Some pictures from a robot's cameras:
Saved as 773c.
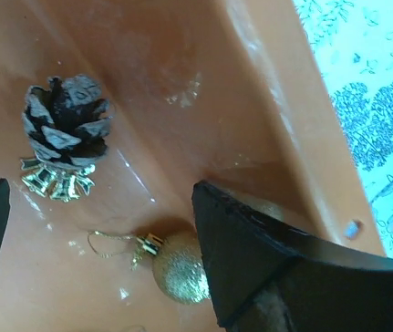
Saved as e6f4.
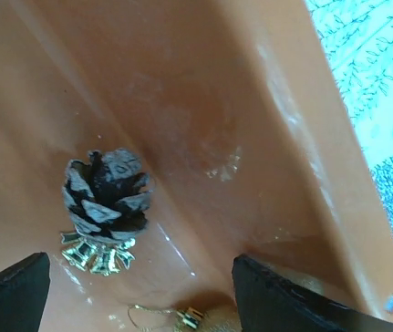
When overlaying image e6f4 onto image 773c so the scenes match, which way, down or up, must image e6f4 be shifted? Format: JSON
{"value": "up"}
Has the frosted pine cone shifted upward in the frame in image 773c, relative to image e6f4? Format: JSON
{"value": "yes"}
